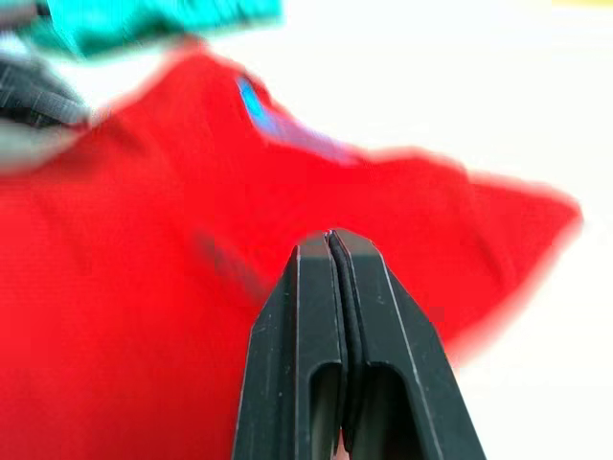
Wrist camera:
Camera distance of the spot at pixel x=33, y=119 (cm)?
18.3 centimeters

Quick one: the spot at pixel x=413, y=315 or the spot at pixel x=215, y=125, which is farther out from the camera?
The spot at pixel x=215, y=125

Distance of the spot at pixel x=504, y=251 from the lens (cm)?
15.2 centimeters

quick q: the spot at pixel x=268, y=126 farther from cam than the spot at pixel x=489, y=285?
Yes

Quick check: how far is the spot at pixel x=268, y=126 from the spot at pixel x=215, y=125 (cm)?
3.1 centimeters

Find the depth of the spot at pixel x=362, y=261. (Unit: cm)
7.3 centimeters

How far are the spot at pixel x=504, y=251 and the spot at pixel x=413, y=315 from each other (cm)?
10.7 centimeters

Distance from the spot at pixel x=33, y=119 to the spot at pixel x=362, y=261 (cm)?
19.2 centimeters

